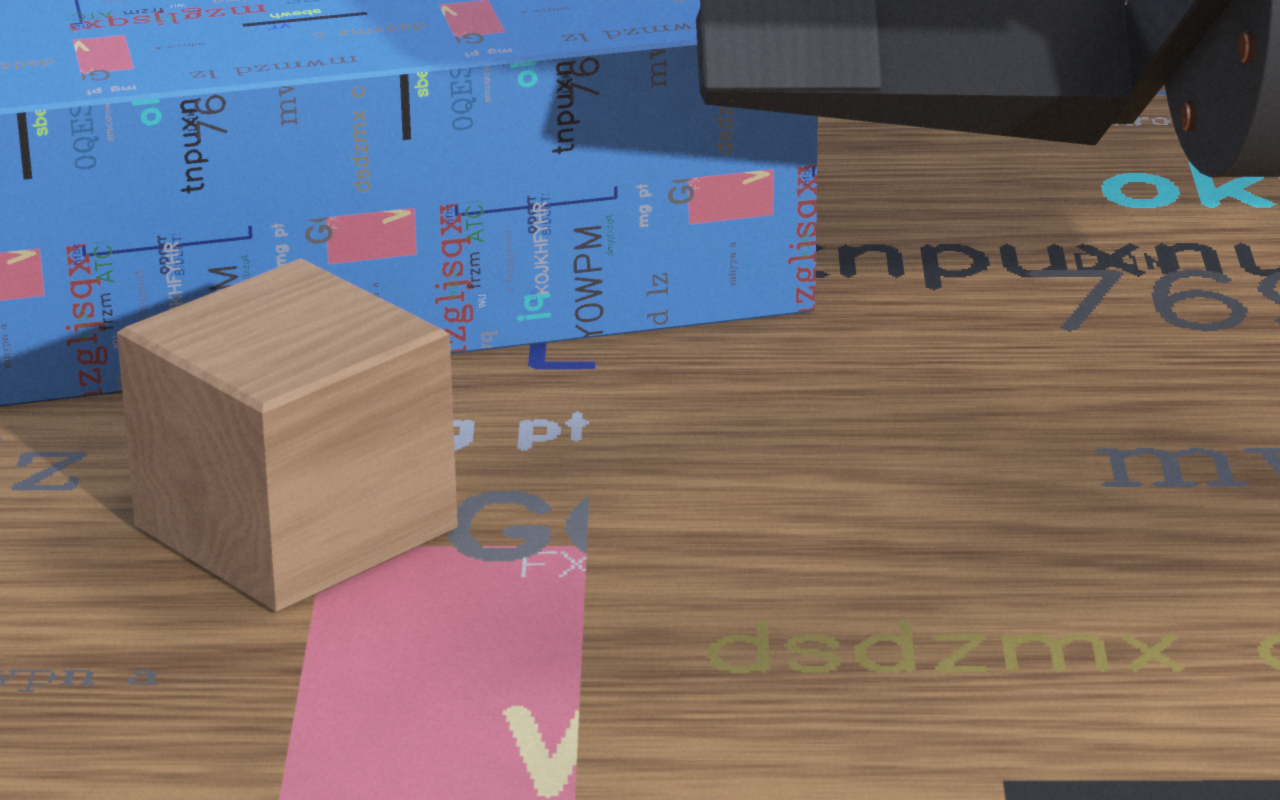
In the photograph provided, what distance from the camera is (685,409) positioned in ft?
2.100

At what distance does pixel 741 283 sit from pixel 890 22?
0.086 metres

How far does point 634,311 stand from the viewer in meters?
0.664

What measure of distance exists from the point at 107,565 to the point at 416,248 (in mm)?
93

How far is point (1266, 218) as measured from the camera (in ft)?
2.329

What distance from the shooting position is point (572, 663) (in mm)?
564

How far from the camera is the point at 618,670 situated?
1.844 feet

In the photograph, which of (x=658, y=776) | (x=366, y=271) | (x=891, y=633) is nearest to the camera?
(x=658, y=776)

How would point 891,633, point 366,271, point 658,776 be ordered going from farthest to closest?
point 366,271
point 891,633
point 658,776

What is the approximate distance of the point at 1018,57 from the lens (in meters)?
0.597

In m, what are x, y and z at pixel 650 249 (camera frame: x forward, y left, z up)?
(0.659, -0.002, 0.029)

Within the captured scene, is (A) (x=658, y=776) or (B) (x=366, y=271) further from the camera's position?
(B) (x=366, y=271)

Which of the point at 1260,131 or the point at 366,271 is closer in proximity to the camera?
the point at 1260,131

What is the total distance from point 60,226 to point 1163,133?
0.251 metres

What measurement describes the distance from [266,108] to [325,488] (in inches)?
3.43

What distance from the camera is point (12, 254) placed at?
2.063 ft

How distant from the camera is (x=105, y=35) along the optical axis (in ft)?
2.119

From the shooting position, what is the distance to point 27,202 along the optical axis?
2.050ft

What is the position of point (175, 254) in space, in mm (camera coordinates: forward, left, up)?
(636, 86, 27)

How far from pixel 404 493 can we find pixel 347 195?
0.246 feet

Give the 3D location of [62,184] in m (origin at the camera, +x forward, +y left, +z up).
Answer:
(0.625, 0.105, 0.039)

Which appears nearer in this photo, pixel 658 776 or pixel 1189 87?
pixel 658 776

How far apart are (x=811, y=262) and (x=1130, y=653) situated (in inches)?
5.22
